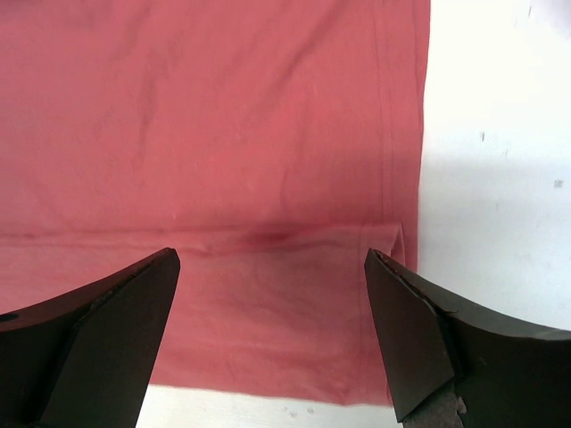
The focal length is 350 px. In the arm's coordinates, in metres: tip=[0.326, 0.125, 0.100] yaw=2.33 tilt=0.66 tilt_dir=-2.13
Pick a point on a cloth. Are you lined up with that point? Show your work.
Cloth: at (243, 135)
Where the gripper would land, going straight down: (301, 212)
Offset right in the picture ≈ -0.039 m
Offset up in the picture ≈ 0.048 m
Picture right, in the arm's axes = (cos(yaw), sin(yaw)) = (cos(2.33), sin(2.33)) = (-0.688, 0.725)
Picture up, in the arm's axes = (-sin(yaw), cos(yaw)) = (-0.725, -0.688)
Move = offset right * picture right + offset up * picture up = -0.039 * (-0.688, 0.725) + 0.048 * (-0.725, -0.688) = (-0.008, -0.061) m
New position = tip + move = (0.326, 0.125) + (-0.008, -0.061) = (0.318, 0.064) m
Distance to move = sqrt((-0.008)^2 + (-0.061)^2) = 0.062 m
Lined up (within 0.02 m)? 0.062 >= 0.02, so no
